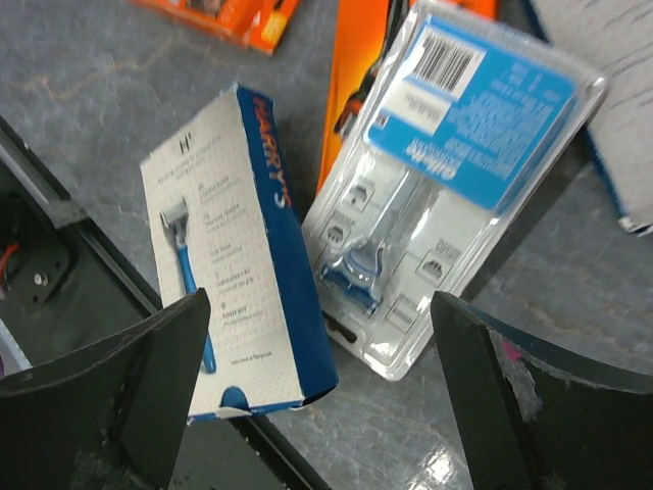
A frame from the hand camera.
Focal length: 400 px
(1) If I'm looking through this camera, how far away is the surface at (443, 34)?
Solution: 206 millimeters from the camera.
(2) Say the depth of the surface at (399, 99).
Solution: 216 millimeters.
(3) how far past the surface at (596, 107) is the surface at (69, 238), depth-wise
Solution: Just about 170 millimeters.
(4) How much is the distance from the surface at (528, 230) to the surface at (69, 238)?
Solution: I get 379 millimeters.
